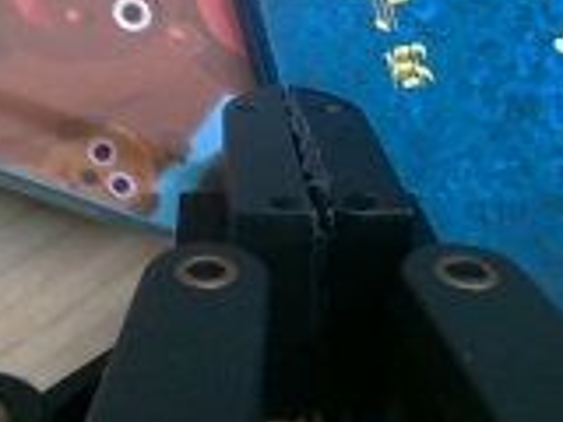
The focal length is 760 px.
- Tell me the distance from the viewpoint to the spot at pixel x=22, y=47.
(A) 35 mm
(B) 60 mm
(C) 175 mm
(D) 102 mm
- D
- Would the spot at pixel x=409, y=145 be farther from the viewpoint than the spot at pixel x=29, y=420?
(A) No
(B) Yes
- B
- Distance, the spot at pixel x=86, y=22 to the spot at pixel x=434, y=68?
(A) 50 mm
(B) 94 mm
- A
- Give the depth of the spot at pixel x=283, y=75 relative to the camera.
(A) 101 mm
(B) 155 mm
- A
